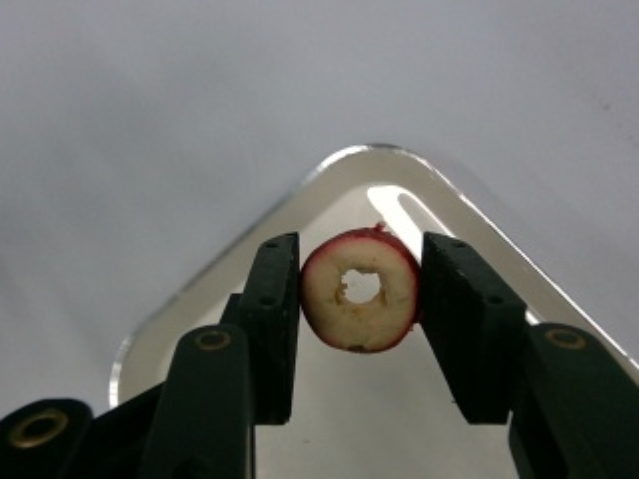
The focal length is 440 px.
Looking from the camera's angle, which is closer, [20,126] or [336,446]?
[336,446]

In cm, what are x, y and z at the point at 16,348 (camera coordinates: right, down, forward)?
(-13.8, 5.0, 19.7)

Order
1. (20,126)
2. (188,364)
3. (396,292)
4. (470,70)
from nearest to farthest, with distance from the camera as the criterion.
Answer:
1. (188,364)
2. (396,292)
3. (470,70)
4. (20,126)

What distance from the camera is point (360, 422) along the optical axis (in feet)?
0.513

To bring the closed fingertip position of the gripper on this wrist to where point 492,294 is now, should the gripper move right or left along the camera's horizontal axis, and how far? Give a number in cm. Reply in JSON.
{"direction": "right", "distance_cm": 1.9}

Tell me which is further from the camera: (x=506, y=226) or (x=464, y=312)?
(x=506, y=226)

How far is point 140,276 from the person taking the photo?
19.1 cm

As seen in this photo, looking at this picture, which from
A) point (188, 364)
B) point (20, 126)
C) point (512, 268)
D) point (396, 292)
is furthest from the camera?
point (20, 126)

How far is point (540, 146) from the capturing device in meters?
0.165

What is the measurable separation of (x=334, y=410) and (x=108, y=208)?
137 millimetres

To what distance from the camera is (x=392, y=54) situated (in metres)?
0.188

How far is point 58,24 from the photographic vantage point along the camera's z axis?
23.6 cm

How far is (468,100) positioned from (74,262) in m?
0.188

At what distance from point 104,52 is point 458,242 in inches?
8.50

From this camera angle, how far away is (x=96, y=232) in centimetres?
20.1

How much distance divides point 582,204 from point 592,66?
0.057 meters

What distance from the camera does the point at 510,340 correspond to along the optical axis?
69 millimetres

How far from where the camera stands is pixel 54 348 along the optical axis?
0.634 ft

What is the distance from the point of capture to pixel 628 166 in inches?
6.18

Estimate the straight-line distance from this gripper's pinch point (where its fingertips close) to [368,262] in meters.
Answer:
0.027

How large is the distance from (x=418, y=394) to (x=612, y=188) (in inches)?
4.05

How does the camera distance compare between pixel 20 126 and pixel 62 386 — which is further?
pixel 20 126

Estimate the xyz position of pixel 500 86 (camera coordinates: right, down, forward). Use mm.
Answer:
(73, -62, 174)

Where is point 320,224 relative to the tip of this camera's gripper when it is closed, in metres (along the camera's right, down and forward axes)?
(-0.009, -0.012, 0.064)

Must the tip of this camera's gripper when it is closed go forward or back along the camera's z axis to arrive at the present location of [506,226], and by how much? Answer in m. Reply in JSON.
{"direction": "forward", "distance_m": 0.049}

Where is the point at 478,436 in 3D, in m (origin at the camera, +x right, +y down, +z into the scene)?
(0.054, 0.067, 0.147)
